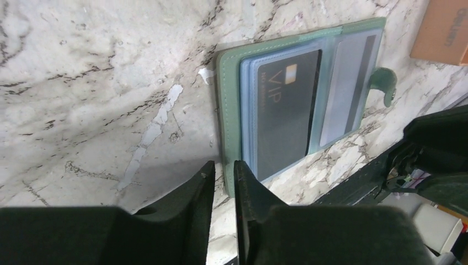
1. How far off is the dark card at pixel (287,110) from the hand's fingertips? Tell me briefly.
My estimate: 2.1 in.
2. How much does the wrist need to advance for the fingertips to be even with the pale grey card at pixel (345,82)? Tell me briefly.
Something like 2.7 in.
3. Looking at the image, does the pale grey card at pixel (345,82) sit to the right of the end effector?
yes
